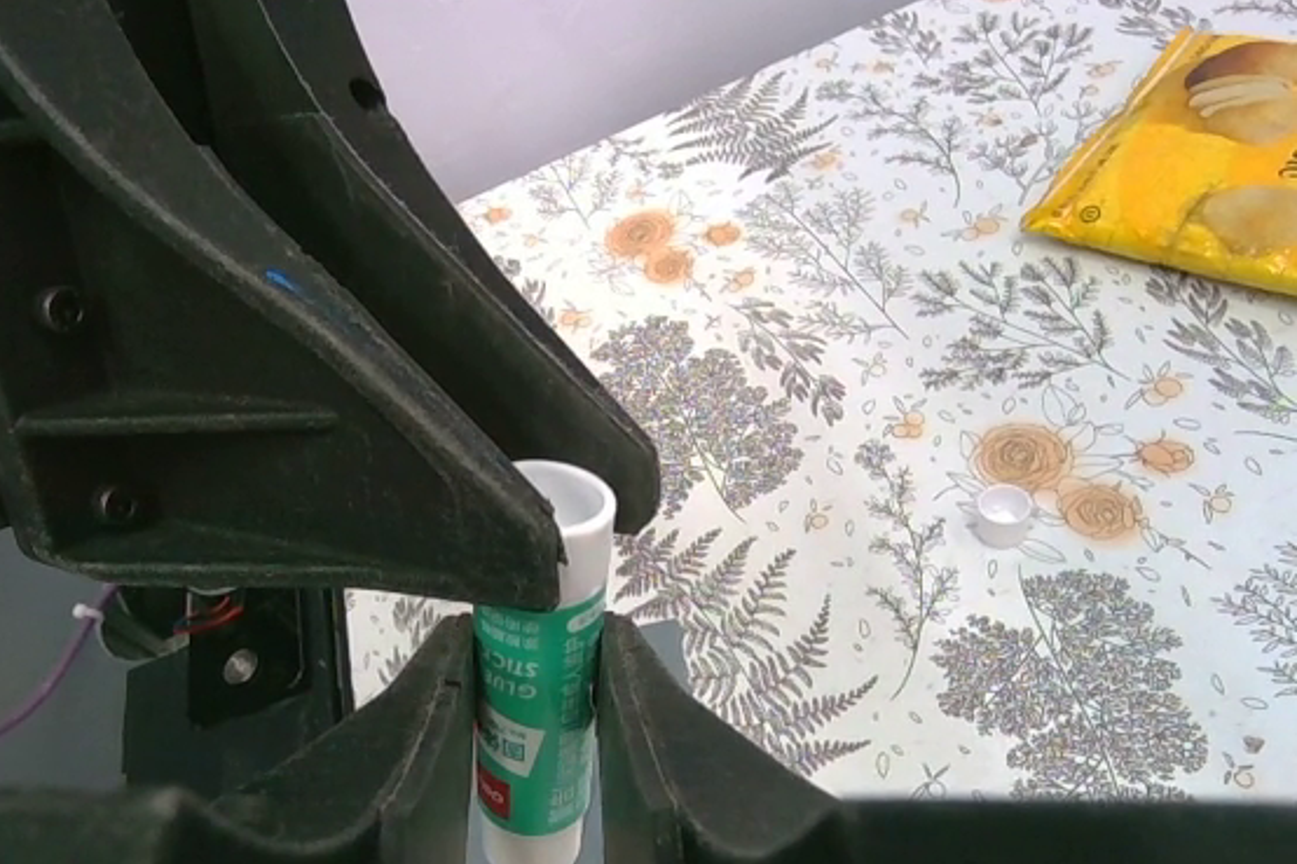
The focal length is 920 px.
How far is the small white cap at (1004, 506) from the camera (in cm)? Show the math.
True size ≈ 2.6 cm
Opposite edges: (1004, 485), (1004, 546)
Size in the image = 546 - 485 = 61 px
Depth = focal length × true size / size in the image = 920 × 2.6 / 61 = 39.2 cm
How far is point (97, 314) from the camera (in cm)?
13.3
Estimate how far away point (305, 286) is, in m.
0.114
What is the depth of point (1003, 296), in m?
0.465
